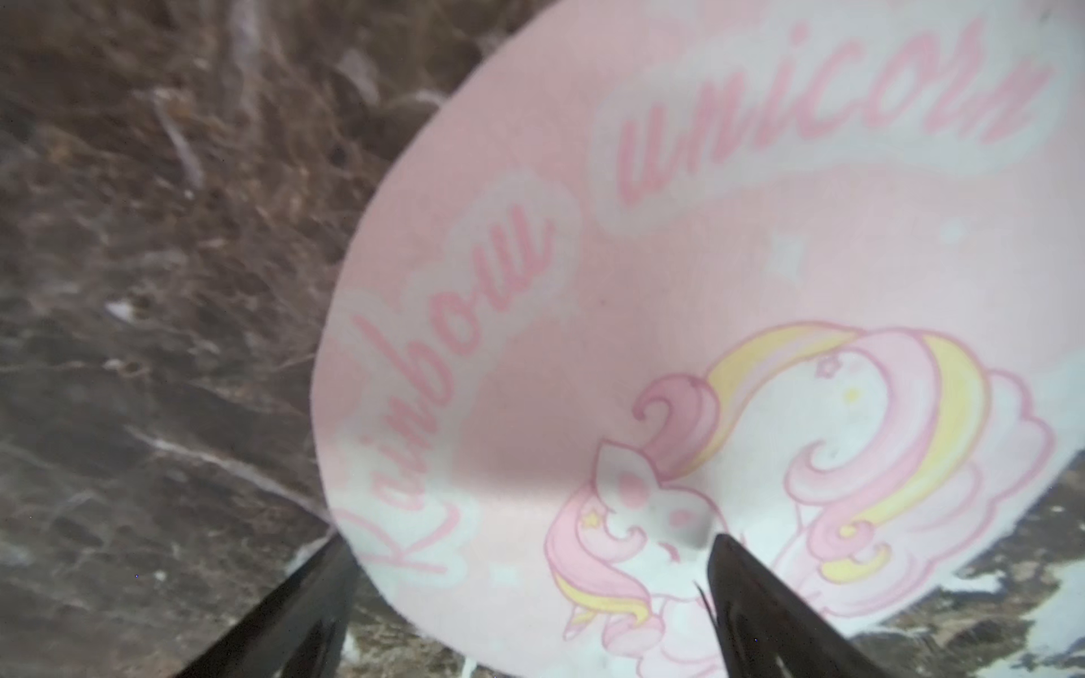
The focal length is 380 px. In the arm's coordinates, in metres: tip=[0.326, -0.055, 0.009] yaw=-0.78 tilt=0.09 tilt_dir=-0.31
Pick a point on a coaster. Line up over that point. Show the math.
Coaster: pixel (706, 300)
Spot straight below the gripper: (533, 552)
Error right in the picture: about 0.033 m
Error up in the picture: about 0.062 m
Picture right, in the arm's axes = (cos(yaw), sin(yaw)) = (cos(-0.78), sin(-0.78)) = (0.711, -0.703)
Picture up, in the arm's axes = (-sin(yaw), cos(yaw)) = (0.703, 0.711)
Move = error right * picture right + error up * picture up = 0.033 * (0.711, -0.703) + 0.062 * (0.703, 0.711) = (0.067, 0.021) m
New position = tip + move = (0.326, -0.055) + (0.067, 0.021) = (0.393, -0.034) m
Length of the move = sqrt(0.067^2 + 0.021^2) = 0.070 m
Already lined up (within 0.02 m)? 0.070 >= 0.02, so no
